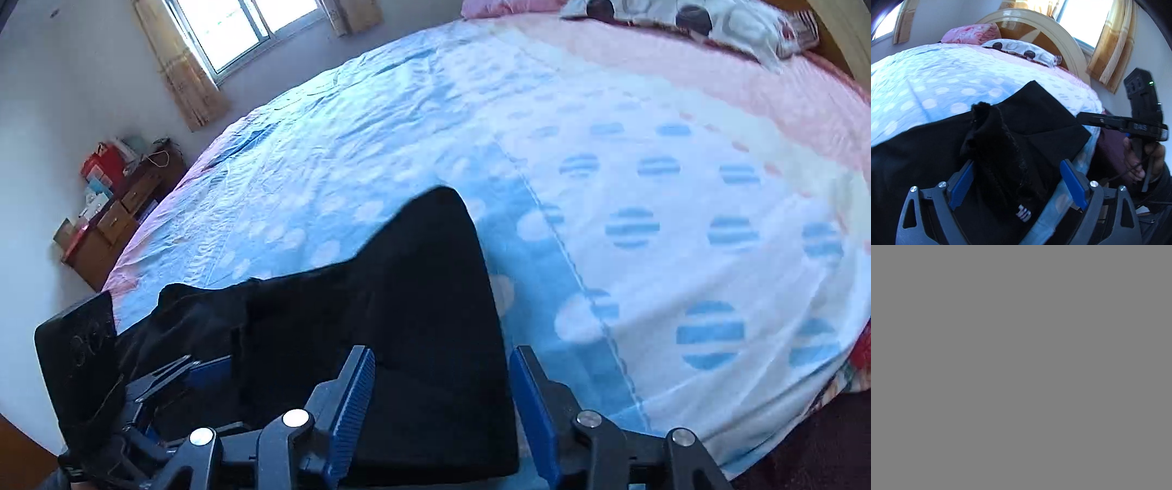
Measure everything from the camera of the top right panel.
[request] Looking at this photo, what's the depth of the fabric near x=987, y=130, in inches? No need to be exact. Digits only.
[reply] 4
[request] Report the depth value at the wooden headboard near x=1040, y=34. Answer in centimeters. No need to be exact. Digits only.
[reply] 81
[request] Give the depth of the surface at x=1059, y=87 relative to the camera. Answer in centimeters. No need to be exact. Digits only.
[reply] 32
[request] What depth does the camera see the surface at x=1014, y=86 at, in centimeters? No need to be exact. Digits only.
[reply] 27
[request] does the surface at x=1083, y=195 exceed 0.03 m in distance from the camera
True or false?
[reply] true
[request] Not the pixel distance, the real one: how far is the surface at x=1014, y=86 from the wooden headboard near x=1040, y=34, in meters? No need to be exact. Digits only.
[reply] 1.00
